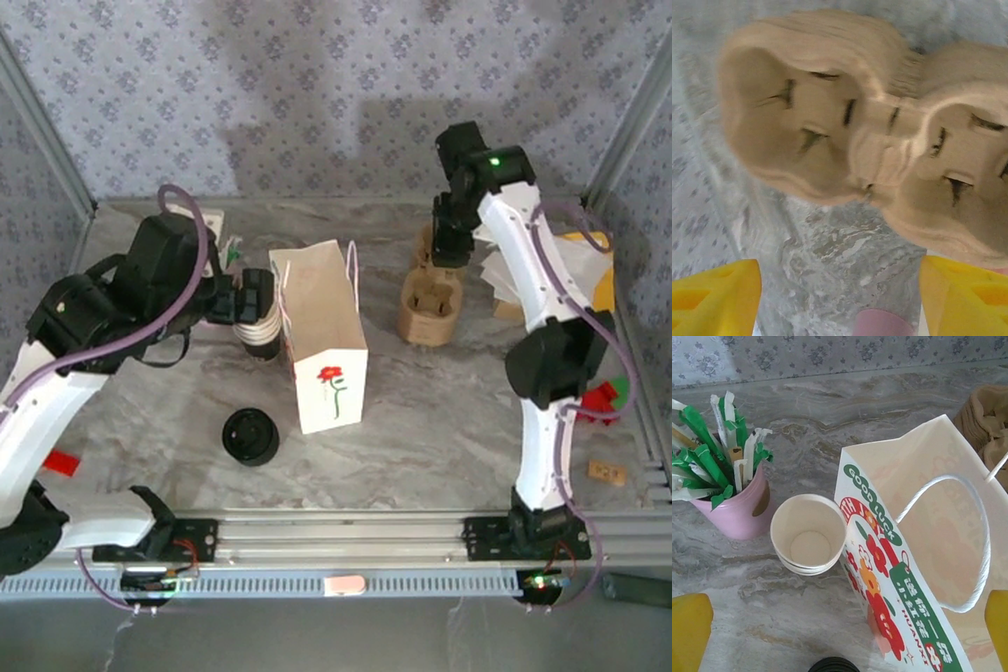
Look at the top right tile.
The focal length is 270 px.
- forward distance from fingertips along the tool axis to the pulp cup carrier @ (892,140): 6.7 cm
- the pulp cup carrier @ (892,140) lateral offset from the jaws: right: 2.8 cm
